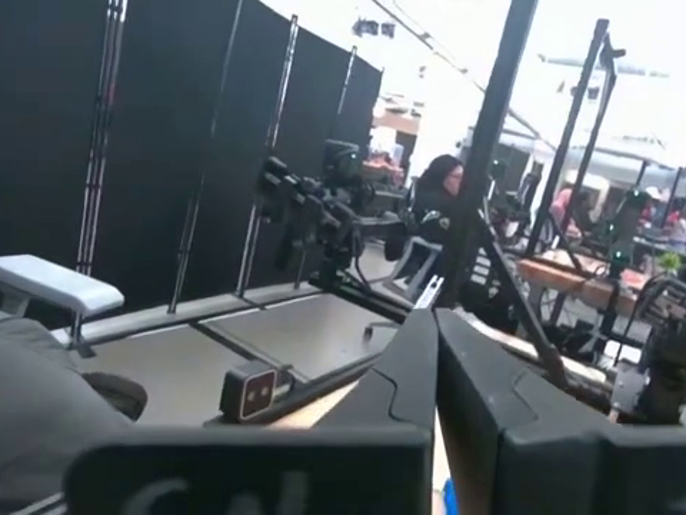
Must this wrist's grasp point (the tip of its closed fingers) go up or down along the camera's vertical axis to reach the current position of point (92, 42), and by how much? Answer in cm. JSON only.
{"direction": "up", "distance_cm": 99.5}

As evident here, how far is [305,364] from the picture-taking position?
2866mm

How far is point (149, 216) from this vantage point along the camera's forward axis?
274.5 cm

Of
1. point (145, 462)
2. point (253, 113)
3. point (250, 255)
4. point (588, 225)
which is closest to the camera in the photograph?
point (145, 462)

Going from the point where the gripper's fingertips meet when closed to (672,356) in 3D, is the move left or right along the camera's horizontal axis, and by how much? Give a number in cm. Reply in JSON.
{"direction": "right", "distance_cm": 43.4}

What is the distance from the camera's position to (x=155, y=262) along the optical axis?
2.897 metres

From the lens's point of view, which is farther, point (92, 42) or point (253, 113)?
point (253, 113)

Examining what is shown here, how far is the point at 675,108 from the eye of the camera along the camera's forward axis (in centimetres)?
333.5

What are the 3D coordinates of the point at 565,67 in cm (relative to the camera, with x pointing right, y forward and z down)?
(178.0, 357.0, -151.8)

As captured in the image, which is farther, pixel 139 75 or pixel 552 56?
pixel 552 56

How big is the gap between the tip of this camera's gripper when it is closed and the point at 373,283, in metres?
0.924

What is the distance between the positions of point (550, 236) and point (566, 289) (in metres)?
0.726

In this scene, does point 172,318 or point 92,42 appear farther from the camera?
point 172,318

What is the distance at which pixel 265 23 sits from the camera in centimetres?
290.9

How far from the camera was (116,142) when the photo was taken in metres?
2.442

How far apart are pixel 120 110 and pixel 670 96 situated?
3.748 m

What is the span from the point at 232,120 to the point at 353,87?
1.213 metres

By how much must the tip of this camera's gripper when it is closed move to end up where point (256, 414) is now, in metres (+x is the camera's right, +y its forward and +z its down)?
(-0.105, 0.362, 0.137)

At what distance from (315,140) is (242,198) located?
2.510 feet

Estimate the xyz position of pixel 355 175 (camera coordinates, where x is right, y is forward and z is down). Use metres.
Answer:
(0.028, 0.985, -0.174)

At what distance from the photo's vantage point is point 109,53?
2.266m

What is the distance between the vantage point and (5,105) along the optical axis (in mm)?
2024

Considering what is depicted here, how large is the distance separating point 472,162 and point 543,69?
3.440 meters

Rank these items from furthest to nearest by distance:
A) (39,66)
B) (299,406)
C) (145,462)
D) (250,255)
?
1. (250,255)
2. (39,66)
3. (299,406)
4. (145,462)

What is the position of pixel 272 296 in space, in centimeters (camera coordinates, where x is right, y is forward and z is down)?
(-55.9, 379.2, 31.5)

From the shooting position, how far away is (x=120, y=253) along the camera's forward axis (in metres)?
2.682

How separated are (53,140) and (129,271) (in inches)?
32.85
